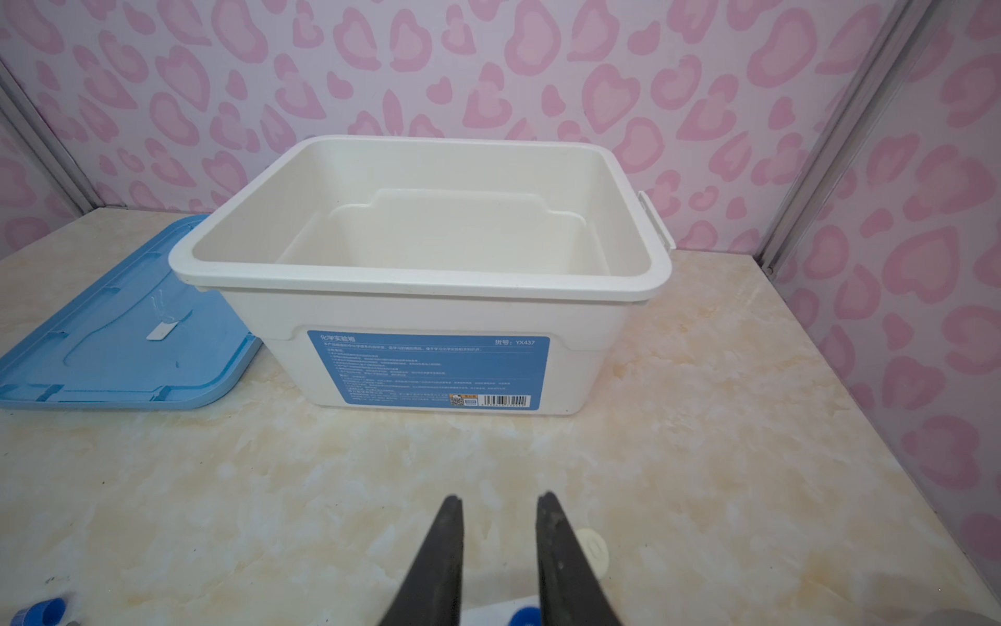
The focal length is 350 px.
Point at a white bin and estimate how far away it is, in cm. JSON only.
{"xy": [436, 275], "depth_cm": 21.3}
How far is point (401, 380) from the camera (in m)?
0.296
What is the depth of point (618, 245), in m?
0.289
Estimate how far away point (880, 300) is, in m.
0.408
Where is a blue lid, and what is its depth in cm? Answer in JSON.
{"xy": [151, 344], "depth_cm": 39.0}
